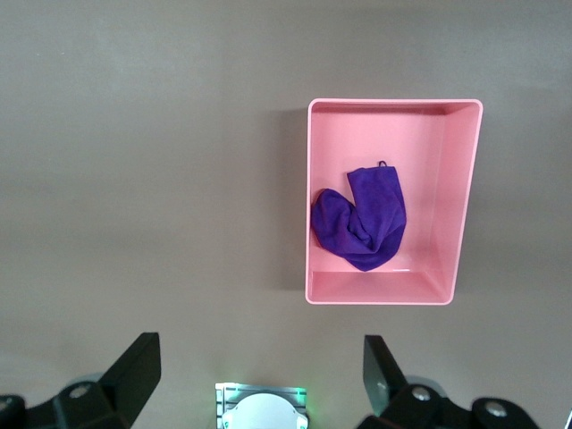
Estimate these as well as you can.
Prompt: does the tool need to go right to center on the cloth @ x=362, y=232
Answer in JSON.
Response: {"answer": true}

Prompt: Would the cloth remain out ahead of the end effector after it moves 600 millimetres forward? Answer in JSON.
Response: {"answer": false}

